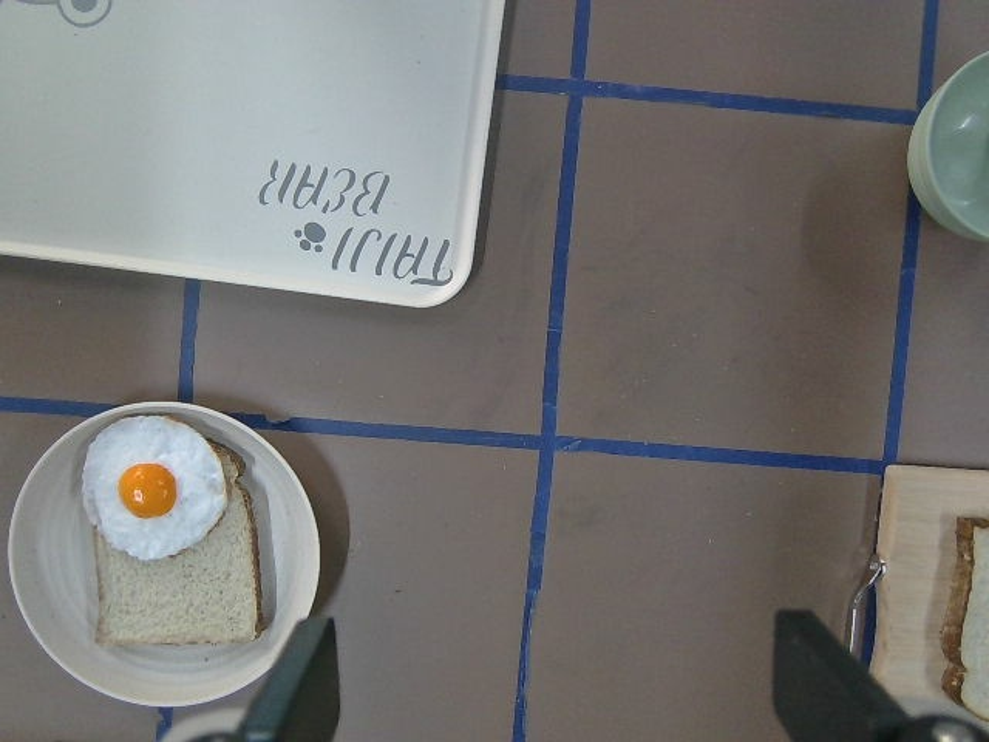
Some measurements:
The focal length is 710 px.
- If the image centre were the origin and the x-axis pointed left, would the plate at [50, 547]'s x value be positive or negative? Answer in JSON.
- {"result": "positive"}
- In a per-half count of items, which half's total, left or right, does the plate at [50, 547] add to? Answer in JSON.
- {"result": "left"}
